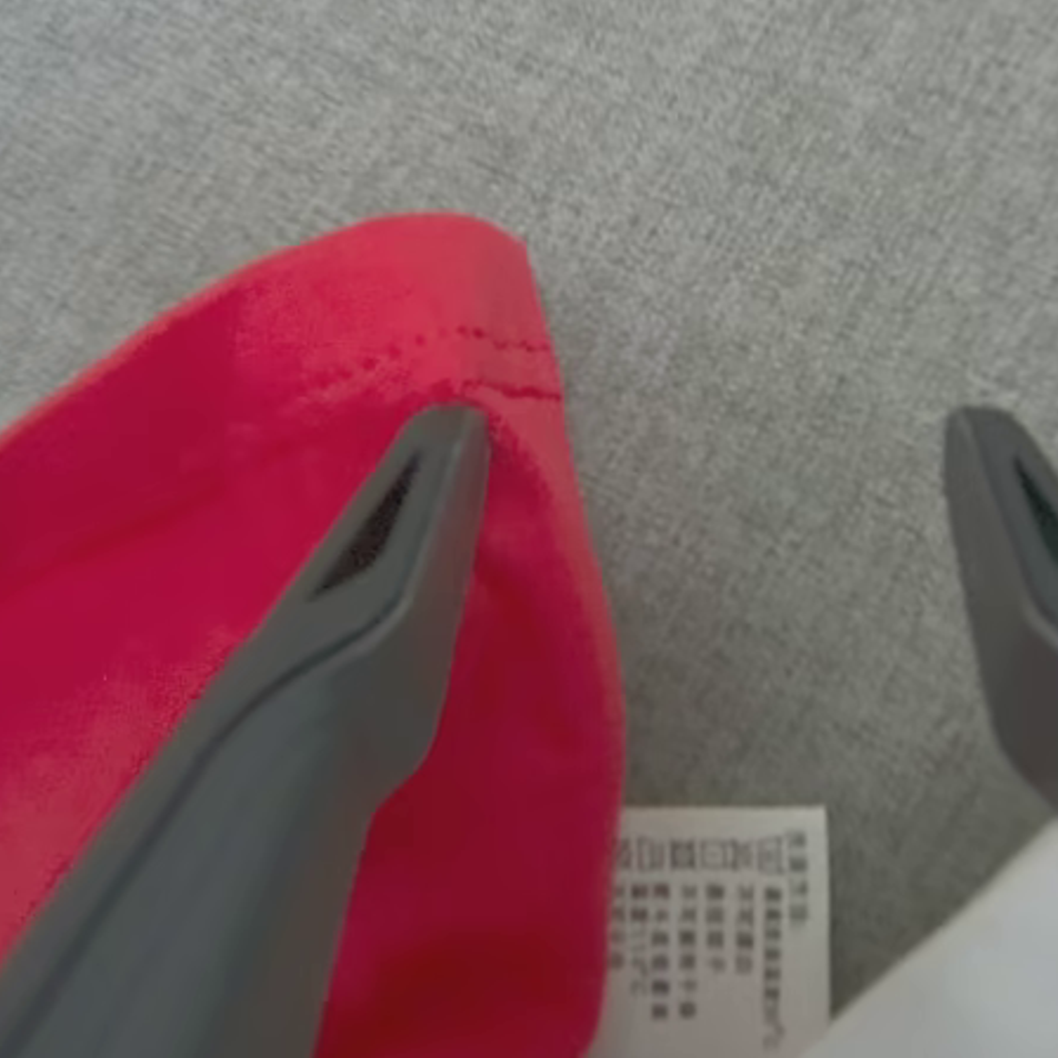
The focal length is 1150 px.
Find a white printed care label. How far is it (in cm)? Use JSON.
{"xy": [714, 938], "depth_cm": 11.0}
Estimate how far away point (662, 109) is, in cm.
12.8
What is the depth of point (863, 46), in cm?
12.7
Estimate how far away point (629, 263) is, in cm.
12.4
